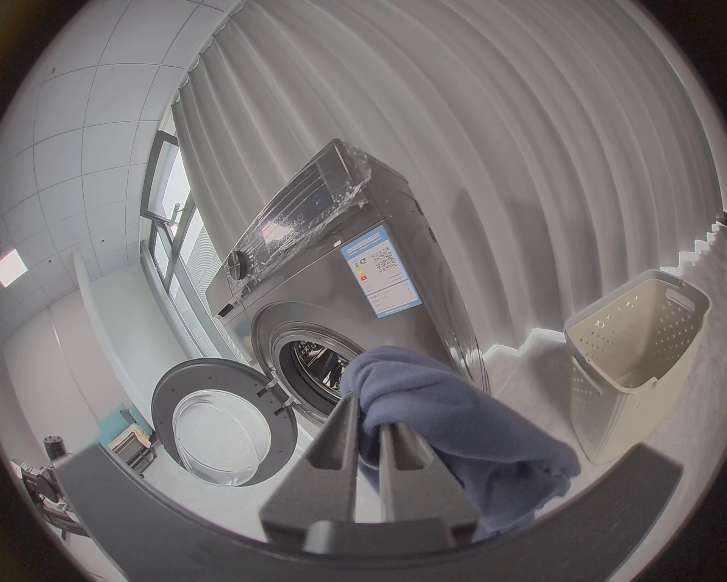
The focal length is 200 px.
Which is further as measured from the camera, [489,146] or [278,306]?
[489,146]

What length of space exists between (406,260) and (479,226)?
558 millimetres

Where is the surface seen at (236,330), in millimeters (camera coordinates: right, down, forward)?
(-356, 114, 487)

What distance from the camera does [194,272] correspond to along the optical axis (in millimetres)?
2014

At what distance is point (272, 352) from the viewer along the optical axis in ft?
1.478

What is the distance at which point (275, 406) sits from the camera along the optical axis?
1.572 feet

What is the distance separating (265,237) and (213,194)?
3.952ft

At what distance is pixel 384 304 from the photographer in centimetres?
26.4

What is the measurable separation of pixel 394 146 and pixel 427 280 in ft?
2.160

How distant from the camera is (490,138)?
50.5 cm

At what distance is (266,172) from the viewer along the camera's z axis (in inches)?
32.33

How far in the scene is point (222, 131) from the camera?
0.811 metres

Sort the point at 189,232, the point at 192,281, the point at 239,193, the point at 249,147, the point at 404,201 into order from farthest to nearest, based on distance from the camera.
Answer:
1. the point at 192,281
2. the point at 189,232
3. the point at 239,193
4. the point at 249,147
5. the point at 404,201

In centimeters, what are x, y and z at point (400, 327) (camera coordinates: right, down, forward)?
(5.2, 5.2, 26.8)

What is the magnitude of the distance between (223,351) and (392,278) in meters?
2.985

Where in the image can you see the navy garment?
(455, 425)

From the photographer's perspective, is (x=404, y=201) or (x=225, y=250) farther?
(x=225, y=250)

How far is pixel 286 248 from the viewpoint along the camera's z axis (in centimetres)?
27.7
